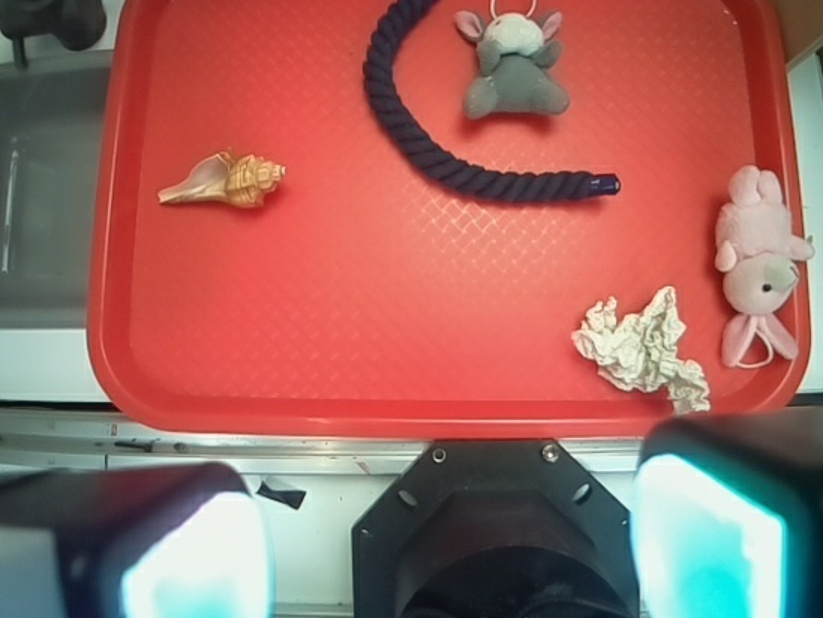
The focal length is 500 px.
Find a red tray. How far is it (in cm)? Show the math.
Position in the image: (420, 390)
Endpoints: (99, 185), (798, 185)
Apparent size = 798 − 99 = 699 px
Actual size ≈ 40.7 cm
Distance from the camera = focal length × actual size ÷ apparent size = 500 × 40.7 ÷ 699 = 29.1 cm
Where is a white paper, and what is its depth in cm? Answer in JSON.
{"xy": [640, 348], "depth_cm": 26.7}
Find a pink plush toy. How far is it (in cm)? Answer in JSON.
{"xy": [757, 261], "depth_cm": 26.6}
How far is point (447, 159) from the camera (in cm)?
28.5
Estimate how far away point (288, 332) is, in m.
0.279
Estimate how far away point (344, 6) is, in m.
0.300
